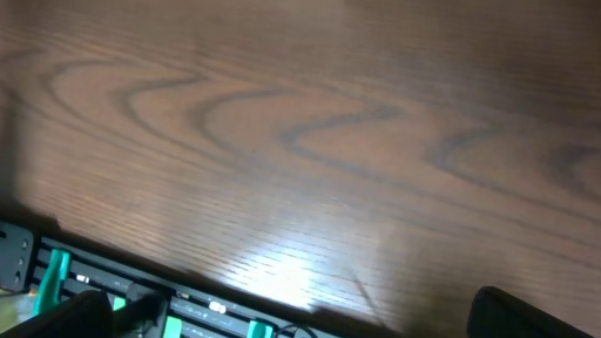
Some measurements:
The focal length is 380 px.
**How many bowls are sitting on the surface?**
There are no bowls on it.

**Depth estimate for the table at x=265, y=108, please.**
Roughly 14.8 in.

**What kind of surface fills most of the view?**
A brown wood-grain surface

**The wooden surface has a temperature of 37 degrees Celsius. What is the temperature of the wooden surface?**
37 degrees Celsius

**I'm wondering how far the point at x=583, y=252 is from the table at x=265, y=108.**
Roughly 11.7 in.

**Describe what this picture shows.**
A close view of a bare, dark brown wood-grain tabletop with light glaring off it, with black and teal equipment along the lower left edge and dark gripper tips at the bottom.

